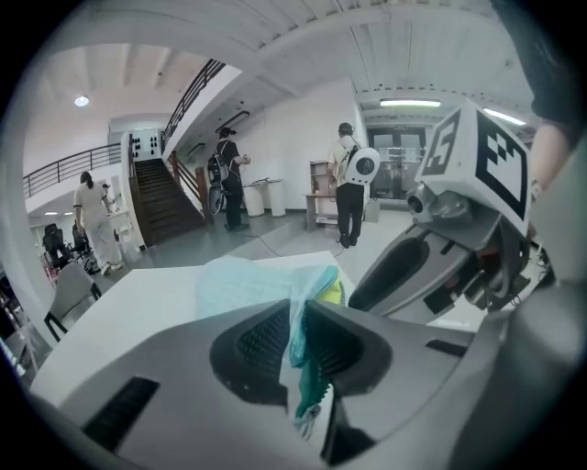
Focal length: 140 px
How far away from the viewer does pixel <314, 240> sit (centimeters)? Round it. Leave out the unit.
226
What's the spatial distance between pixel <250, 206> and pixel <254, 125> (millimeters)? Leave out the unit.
2020
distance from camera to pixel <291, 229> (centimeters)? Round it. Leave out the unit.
235
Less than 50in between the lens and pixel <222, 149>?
no
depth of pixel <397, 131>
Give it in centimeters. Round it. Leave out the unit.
296
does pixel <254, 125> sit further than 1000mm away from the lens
yes
